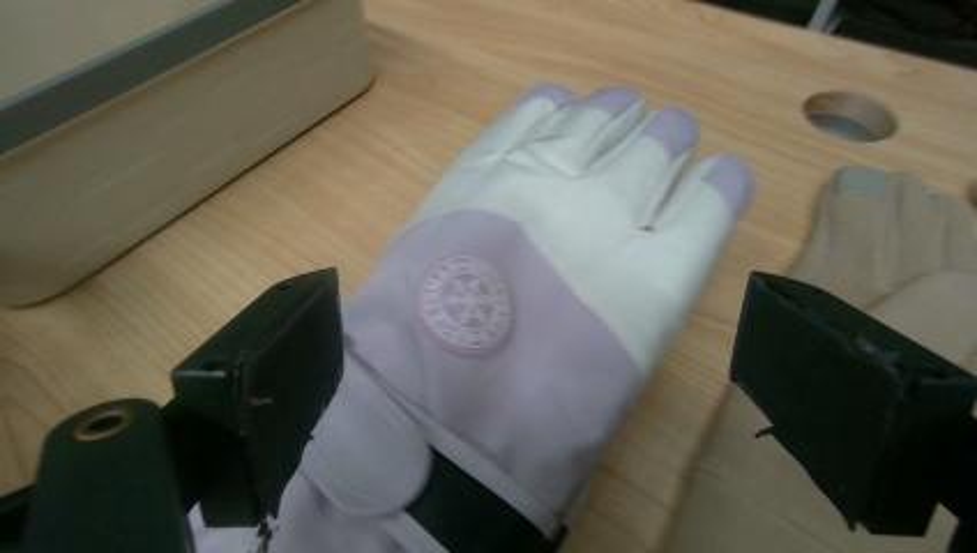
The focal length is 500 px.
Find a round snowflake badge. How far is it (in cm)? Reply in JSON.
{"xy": [462, 293], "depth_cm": 15.8}
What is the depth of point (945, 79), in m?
0.307
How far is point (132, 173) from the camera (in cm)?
23.7
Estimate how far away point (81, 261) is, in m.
0.240
